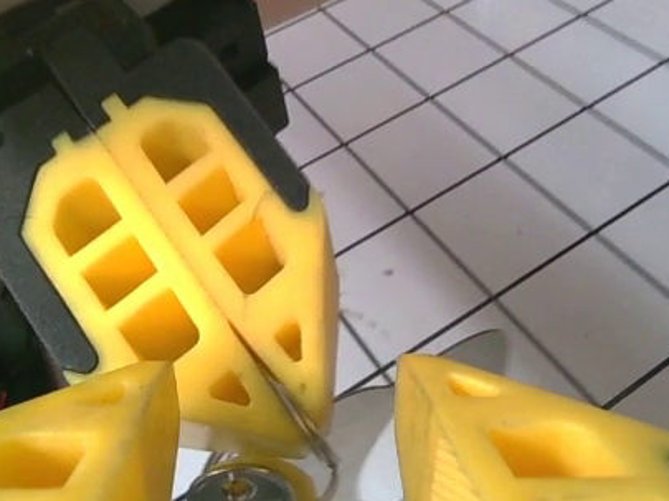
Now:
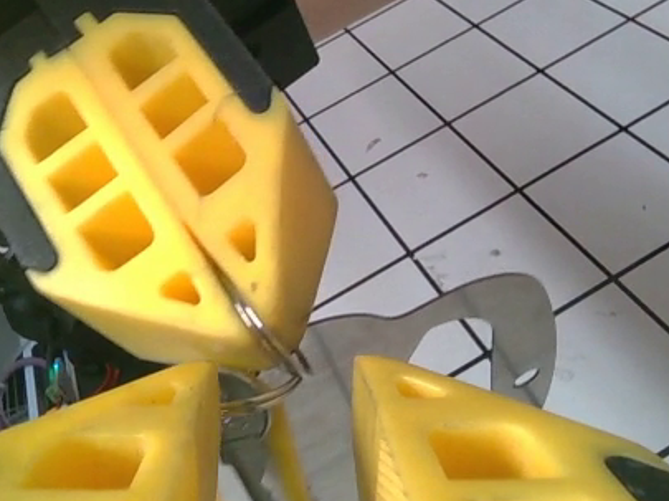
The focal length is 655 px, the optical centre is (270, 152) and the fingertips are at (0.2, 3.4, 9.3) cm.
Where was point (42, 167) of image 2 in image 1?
[75, 261]
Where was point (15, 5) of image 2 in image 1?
[25, 77]
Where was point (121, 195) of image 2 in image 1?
[162, 293]
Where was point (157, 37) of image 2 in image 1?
[189, 126]
